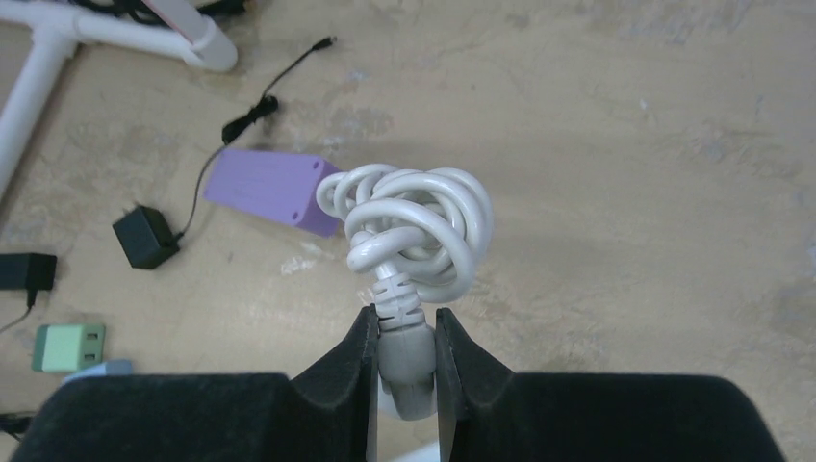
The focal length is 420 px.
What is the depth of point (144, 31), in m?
0.408
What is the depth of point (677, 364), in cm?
31.2
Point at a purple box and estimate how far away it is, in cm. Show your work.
Position in the image: (265, 182)
Endpoints: (267, 219), (288, 153)
Size in the image = √((288 − 267)² + (219 − 153)²) = 69 px
Actual size ≈ 4.9 cm
Distance from the camera = focal length × actual size / size in the image = 420 × 4.9 / 69 = 29.8 cm
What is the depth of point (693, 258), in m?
0.325
